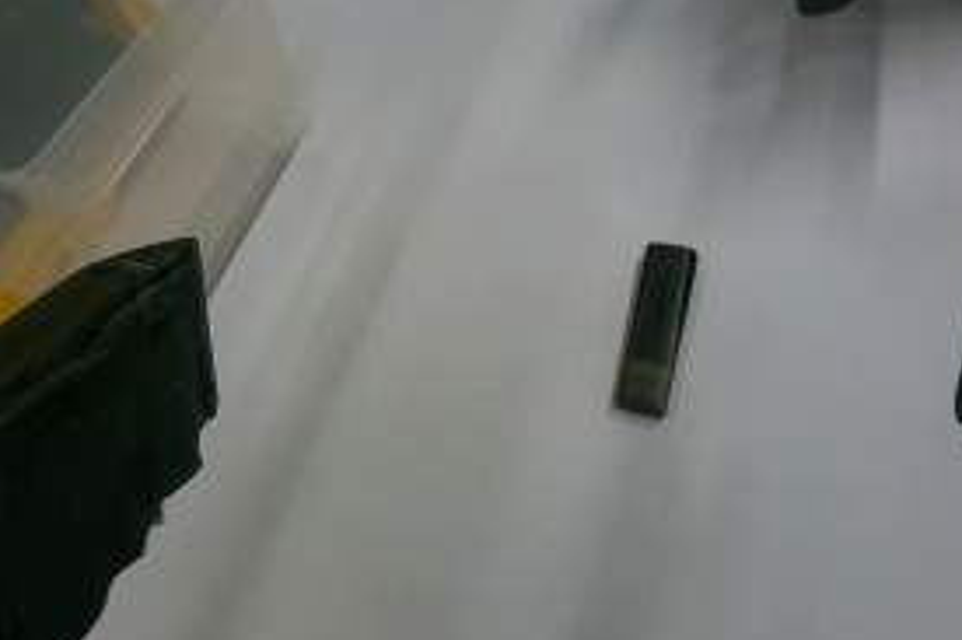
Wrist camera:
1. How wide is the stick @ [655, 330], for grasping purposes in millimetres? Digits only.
19
